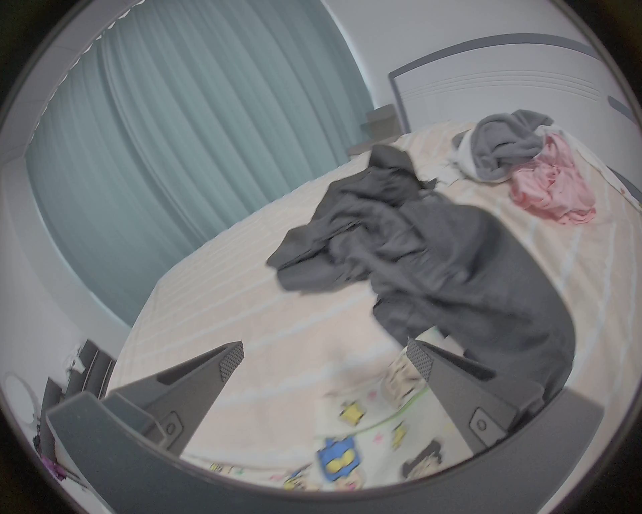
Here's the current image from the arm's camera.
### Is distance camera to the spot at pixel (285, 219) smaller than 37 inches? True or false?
true

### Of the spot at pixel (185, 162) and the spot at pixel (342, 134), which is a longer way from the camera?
the spot at pixel (342, 134)

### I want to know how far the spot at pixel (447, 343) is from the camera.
5.5 inches

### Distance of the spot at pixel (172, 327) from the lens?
15.2 inches

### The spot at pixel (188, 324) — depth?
14.3 inches

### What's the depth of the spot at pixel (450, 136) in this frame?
15.8 inches

